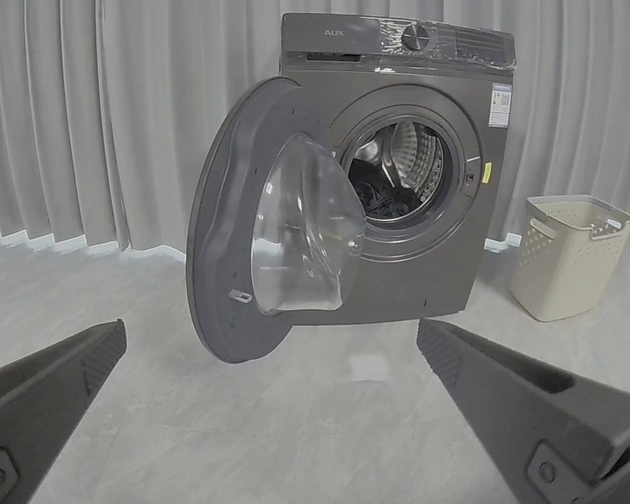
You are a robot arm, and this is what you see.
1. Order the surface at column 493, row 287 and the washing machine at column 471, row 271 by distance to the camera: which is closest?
Going with the washing machine at column 471, row 271.
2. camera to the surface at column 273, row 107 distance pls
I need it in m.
That's 0.346m.
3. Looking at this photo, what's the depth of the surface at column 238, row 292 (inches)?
That's 14.3in.
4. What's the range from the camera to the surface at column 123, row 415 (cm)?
Its depth is about 63.1cm.
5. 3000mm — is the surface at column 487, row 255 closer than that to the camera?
yes
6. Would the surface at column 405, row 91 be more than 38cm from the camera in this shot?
yes
